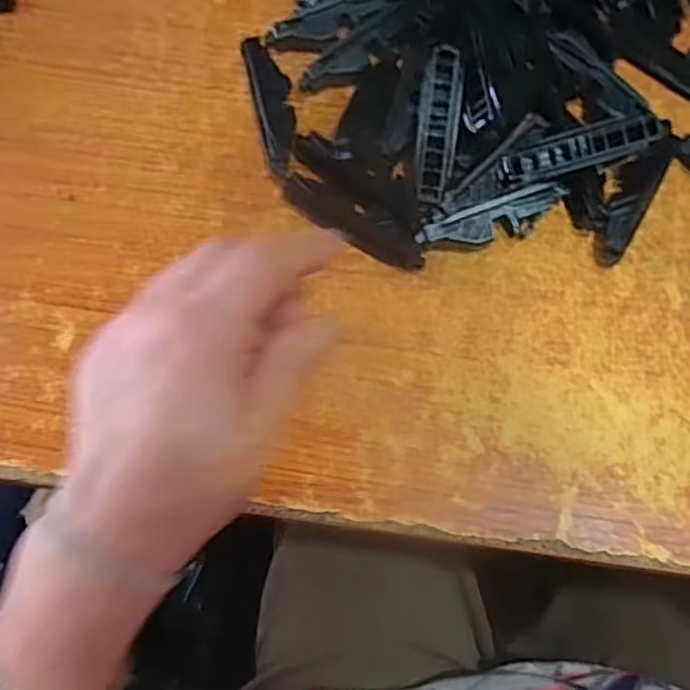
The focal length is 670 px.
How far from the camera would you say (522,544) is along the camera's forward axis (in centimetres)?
29.9

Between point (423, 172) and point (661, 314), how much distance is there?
14.3 cm

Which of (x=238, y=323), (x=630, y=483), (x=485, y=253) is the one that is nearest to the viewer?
(x=238, y=323)

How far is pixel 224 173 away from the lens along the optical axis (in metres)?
0.381

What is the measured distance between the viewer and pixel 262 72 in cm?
38.9

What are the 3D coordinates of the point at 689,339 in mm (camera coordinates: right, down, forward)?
(175, -2, 330)

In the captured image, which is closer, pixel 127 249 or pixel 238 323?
pixel 238 323

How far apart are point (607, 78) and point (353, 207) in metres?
0.150

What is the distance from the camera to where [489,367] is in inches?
13.07

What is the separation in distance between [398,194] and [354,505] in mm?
161

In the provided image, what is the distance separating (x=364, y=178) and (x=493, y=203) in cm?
6.8

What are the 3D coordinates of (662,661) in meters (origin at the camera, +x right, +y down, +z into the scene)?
(0.223, 0.222, 0.430)

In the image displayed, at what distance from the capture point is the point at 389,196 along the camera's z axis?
0.358 metres

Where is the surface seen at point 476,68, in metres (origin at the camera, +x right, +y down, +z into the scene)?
(0.067, -0.136, 0.353)

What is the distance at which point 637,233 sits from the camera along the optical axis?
1.160 feet

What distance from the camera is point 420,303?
1.138 ft

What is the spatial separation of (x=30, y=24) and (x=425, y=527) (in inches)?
14.17

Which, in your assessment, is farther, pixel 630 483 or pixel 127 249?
pixel 127 249

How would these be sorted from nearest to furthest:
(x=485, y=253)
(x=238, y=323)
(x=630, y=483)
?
(x=238, y=323) → (x=630, y=483) → (x=485, y=253)

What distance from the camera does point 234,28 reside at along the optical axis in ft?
1.363

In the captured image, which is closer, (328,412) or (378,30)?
(328,412)

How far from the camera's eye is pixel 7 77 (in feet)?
1.344

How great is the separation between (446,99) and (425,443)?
175 millimetres
